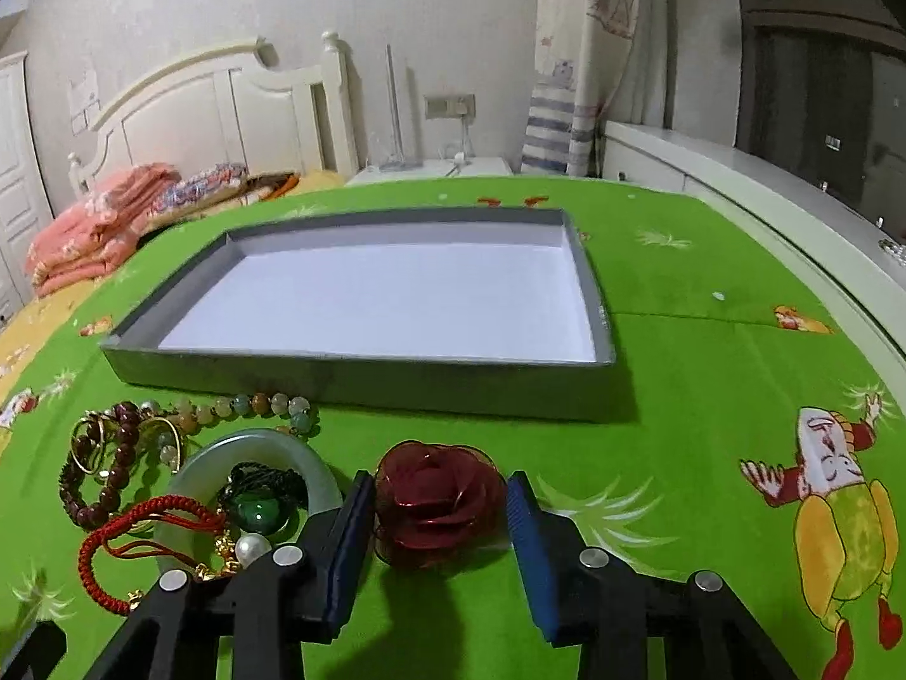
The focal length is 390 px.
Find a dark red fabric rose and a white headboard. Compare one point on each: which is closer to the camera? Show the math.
Dark red fabric rose: at (438, 496), depth ≈ 11.3 cm
White headboard: at (213, 106), depth ≈ 102.9 cm
Compare the depths: 11.3 < 102.9
Closer to the camera: dark red fabric rose
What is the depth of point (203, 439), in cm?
16.7
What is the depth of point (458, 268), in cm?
25.2
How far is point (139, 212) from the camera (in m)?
1.022
